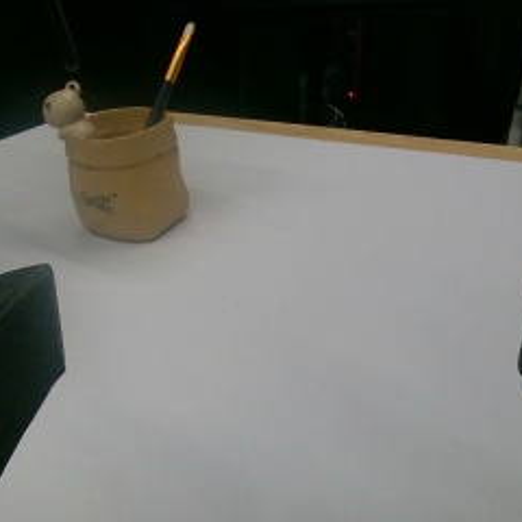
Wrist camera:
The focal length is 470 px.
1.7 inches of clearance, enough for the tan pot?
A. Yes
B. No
B.
